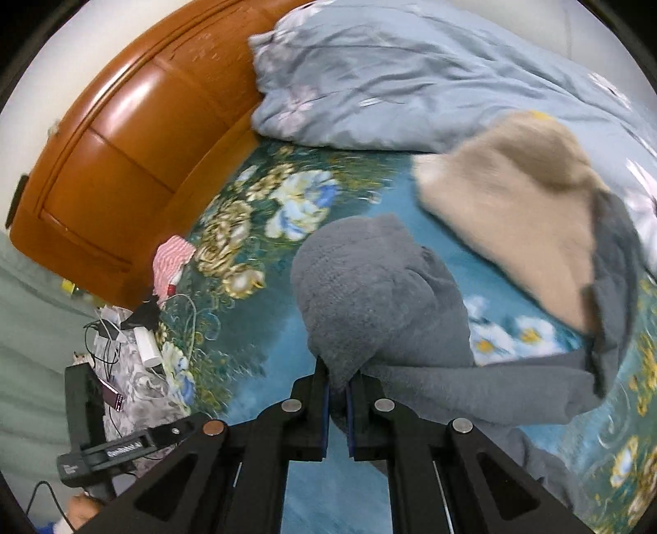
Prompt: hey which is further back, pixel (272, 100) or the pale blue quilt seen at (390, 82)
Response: Pixel (272, 100), I'd say.

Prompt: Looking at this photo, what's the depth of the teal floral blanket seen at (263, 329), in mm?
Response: The camera is 493 mm from the teal floral blanket seen at (263, 329).

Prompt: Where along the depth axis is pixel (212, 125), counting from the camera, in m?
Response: The camera is 0.582 m from pixel (212, 125).

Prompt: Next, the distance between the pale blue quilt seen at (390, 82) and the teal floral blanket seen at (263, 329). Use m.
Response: My estimate is 0.644 m.

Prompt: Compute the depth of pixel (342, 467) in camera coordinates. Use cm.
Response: Depth: 33.2 cm.

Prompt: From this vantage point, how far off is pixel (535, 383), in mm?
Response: It's 201 mm away.

